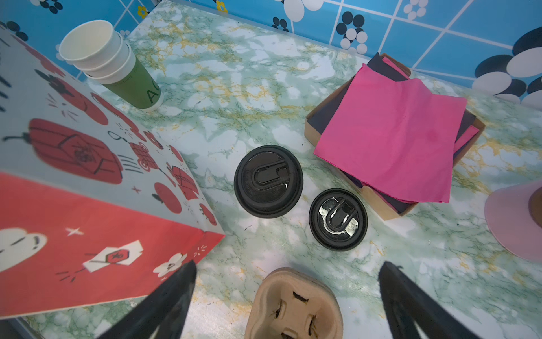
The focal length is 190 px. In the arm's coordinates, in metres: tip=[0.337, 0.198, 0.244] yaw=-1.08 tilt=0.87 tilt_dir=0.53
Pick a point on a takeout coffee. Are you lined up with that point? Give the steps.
Takeout coffee: at (268, 181)
Spot straight below the gripper: (291, 256)
Gap right in the image ≈ -0.024 m
Gap up in the image ≈ 0.081 m
Image right, in the arm's axes = (cos(yaw), sin(yaw)) = (cos(-1.08), sin(-1.08)) = (0.471, -0.882)
Image up, in the arm's axes = (-sin(yaw), cos(yaw)) = (0.882, 0.471)
Move = gap right × image right + gap up × image up = -0.024 × (0.471, -0.882) + 0.081 × (0.882, 0.471) = (0.060, 0.059) m
Target = tip + move = (0.337, 0.198) + (0.060, 0.059) = (0.397, 0.257) m
Length of the move = √(0.060² + 0.059²) = 0.084 m
Lined up (within 0.02 m)? 0.084 ≥ 0.02, so no
